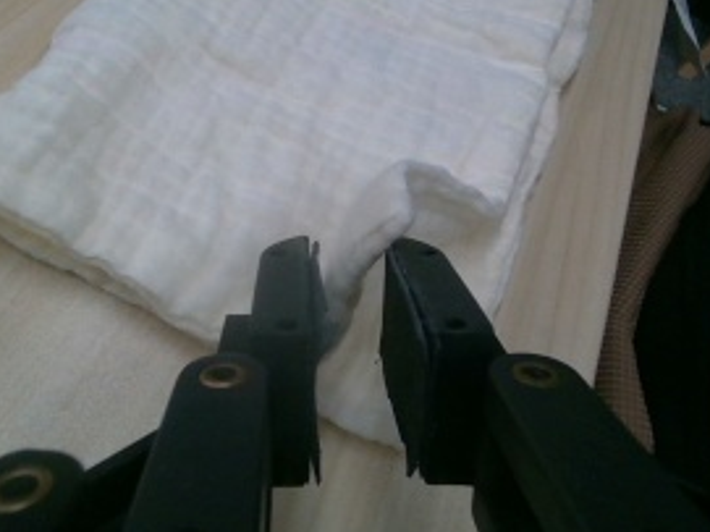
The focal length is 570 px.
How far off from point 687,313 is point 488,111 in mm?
139

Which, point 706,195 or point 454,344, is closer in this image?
point 454,344

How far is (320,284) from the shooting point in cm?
10.5

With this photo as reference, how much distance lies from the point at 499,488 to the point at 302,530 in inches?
2.46

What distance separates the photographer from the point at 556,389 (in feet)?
0.233

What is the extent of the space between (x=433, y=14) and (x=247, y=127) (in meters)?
0.088

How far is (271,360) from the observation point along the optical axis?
0.251 ft

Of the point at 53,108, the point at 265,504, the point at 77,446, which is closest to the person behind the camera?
the point at 265,504

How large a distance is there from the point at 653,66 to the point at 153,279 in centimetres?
20.9

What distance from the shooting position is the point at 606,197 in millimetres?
192

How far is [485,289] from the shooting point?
158mm

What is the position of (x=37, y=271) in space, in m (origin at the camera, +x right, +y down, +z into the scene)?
(-0.075, 0.001, 0.127)

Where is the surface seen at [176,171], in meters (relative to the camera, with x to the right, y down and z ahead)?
(-0.048, -0.025, 0.148)

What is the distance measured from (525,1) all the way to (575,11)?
0.094ft

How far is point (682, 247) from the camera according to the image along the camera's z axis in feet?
0.916

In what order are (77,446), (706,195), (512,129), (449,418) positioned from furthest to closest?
(706,195)
(512,129)
(77,446)
(449,418)

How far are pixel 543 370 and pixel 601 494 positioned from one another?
0.021m

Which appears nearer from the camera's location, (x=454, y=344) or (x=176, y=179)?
(x=454, y=344)

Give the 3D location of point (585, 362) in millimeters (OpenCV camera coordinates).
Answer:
(62, 26, 162)

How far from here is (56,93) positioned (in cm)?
13.6

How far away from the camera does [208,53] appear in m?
0.163

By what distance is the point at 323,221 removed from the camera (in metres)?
0.147

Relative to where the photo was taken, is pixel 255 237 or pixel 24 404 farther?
pixel 255 237
